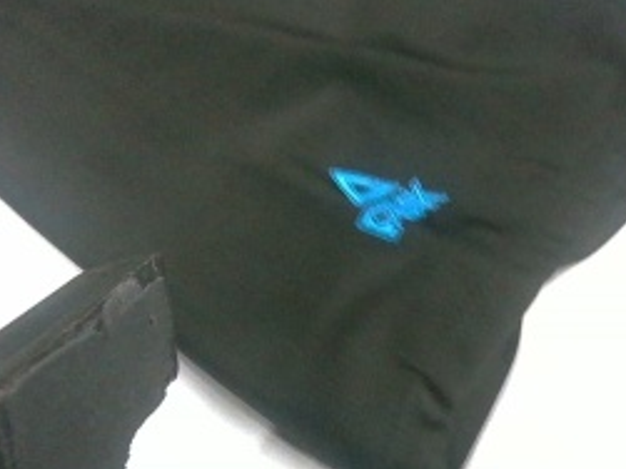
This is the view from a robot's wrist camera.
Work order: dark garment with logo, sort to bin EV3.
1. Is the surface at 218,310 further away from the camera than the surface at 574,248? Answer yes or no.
no
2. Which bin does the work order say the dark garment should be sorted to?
The work order says it goes to bin EV3.
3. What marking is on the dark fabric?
It has a small, bright blue logo on it.
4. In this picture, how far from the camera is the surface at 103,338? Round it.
The estimated depth of the surface at 103,338 from the camera is 7 cm.
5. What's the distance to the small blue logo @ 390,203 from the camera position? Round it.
The small blue logo @ 390,203 lies at roughly 16 cm from the camera.
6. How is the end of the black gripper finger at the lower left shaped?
It is blocky and angular, with a ragged, worn edge.
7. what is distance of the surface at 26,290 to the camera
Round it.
The z-distance from the camera to the surface at 26,290 is 14 cm.
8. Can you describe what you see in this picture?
A piece of dark fabric with a small bright blue logo lies on a white surface, with a worn black gripper finger showing at the lower left.
